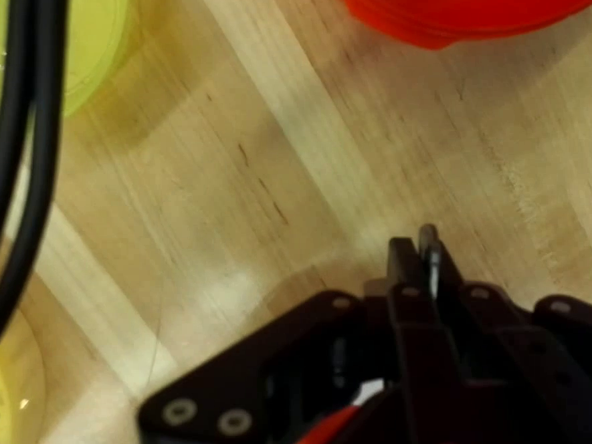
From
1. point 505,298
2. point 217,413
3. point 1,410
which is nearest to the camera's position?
point 217,413

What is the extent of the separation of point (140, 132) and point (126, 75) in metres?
0.025

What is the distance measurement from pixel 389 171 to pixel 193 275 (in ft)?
0.347

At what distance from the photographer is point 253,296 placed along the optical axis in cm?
24.1

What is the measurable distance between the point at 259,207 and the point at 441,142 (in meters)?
0.092

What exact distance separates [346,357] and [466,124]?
5.95 inches

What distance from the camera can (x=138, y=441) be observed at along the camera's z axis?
0.079m

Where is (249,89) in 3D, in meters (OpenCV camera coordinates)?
(-0.020, -0.059, 0.222)

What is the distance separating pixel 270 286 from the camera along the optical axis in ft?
0.790

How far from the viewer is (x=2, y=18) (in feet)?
0.697

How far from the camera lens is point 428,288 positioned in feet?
0.430

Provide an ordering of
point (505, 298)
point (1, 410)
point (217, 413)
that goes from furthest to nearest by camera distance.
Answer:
point (1, 410), point (505, 298), point (217, 413)

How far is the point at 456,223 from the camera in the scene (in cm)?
23.8

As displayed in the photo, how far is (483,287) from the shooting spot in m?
0.127

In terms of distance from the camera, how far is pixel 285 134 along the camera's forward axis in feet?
0.742

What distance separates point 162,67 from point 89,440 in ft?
0.608

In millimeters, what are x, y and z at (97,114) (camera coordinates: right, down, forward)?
(-87, -47, 222)

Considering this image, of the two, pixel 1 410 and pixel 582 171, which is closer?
pixel 1 410

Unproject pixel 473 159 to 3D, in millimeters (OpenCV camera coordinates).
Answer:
(86, -30, 232)

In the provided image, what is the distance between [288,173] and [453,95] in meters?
0.085

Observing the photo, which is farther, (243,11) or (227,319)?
(227,319)

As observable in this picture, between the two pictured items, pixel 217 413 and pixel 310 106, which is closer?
pixel 217 413

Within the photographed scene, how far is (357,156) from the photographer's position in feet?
0.753
